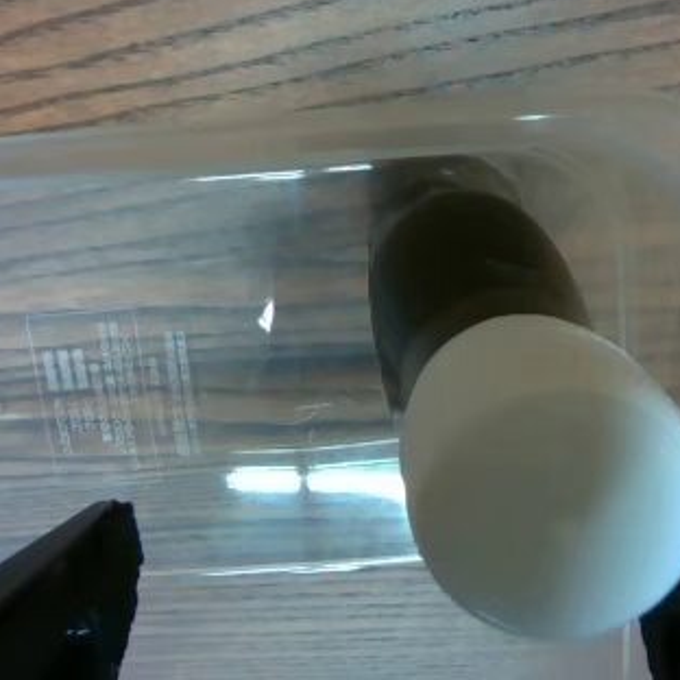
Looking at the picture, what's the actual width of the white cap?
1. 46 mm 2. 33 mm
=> 2. 33 mm
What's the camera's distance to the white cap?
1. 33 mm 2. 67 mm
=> 2. 67 mm
